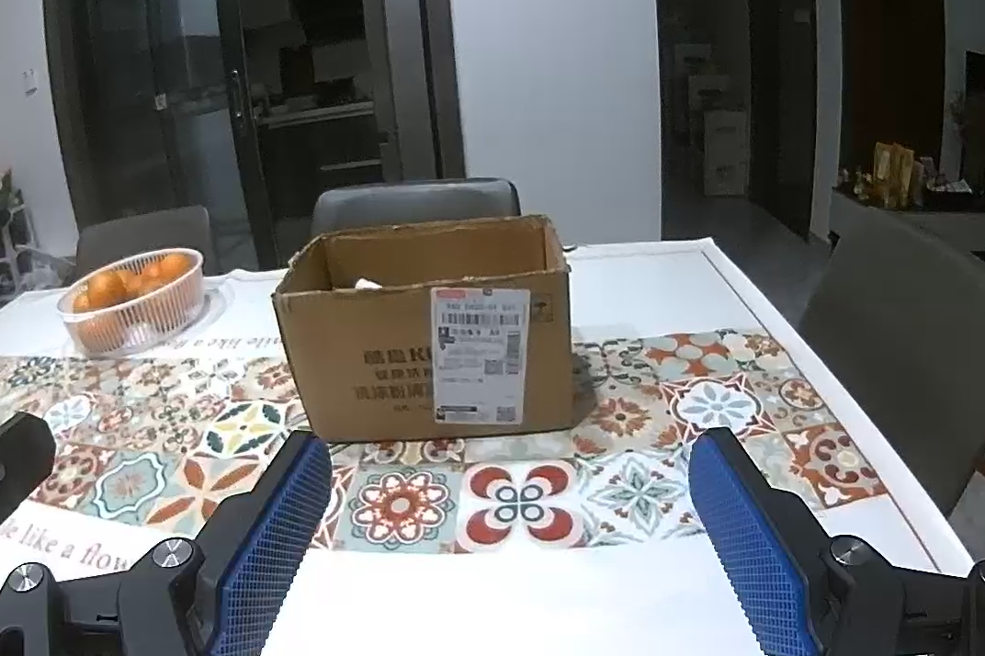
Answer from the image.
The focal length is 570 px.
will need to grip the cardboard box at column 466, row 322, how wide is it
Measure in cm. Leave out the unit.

22.7

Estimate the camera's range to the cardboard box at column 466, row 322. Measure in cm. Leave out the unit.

42.5

